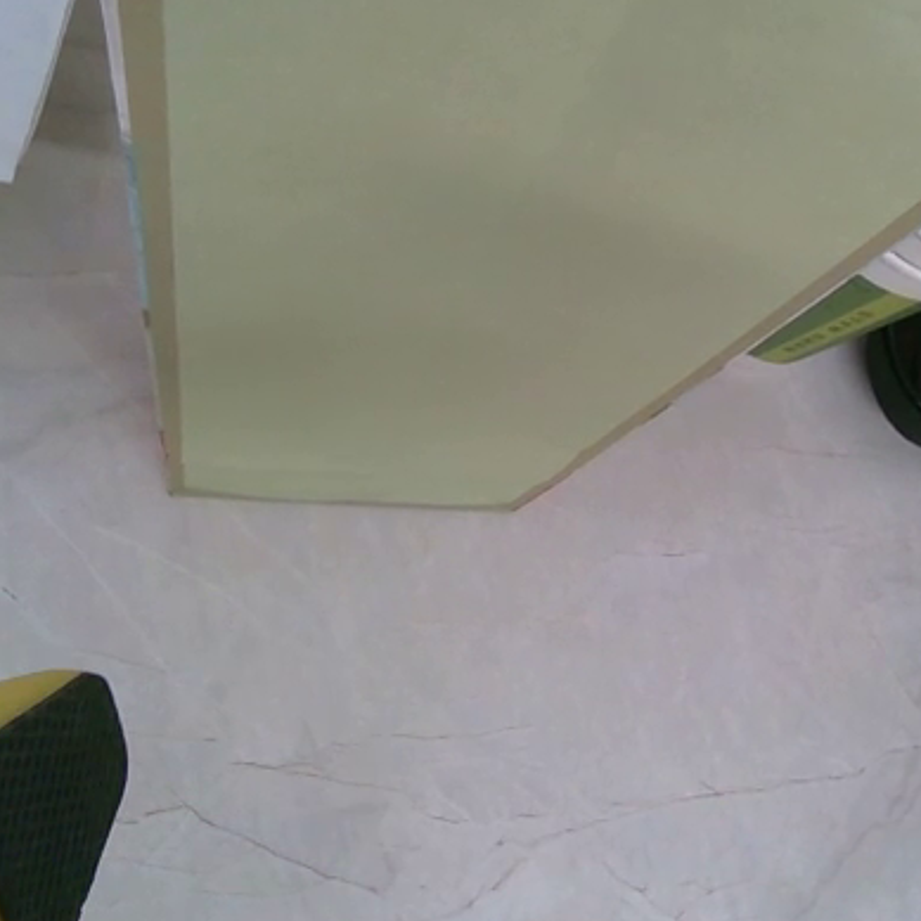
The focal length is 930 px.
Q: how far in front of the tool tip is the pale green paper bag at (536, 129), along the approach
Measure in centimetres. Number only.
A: 4.8
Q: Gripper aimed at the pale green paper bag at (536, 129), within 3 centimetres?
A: no
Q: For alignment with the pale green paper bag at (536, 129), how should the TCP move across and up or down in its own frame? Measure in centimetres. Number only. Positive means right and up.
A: (-0.5, 4.8)
